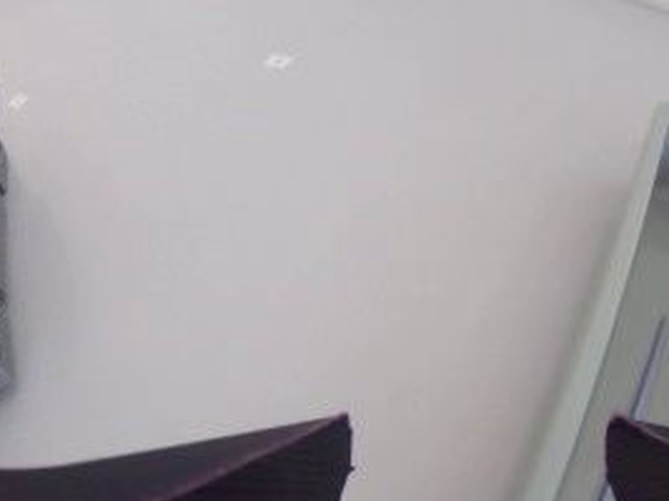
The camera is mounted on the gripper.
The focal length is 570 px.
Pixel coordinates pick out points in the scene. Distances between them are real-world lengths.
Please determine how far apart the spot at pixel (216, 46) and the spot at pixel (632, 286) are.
roughly 361 mm
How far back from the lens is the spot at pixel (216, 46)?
Maybe 442 mm.
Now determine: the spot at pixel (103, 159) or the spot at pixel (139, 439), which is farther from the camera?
Probably the spot at pixel (103, 159).
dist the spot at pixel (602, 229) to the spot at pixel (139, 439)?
About 269 mm, straight-line.
